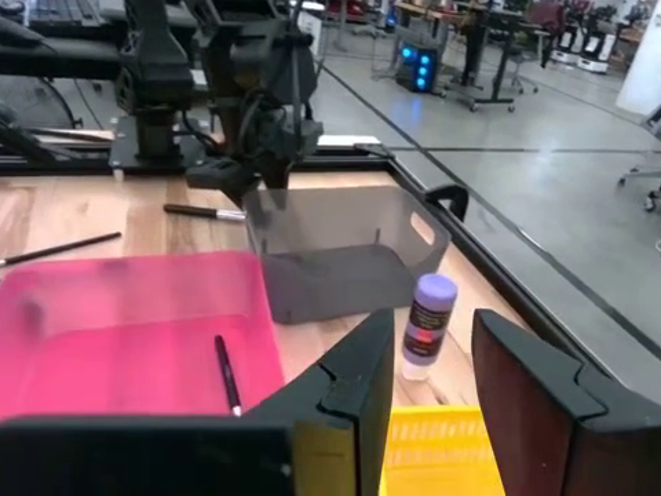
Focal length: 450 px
<question>To grasp the purple bottle, what opening width is needed, in inches? Number only.</question>
<answer>1.2</answer>
<question>depth of the purple bottle
Give it in inches. Number only.</question>
<answer>14.0</answer>
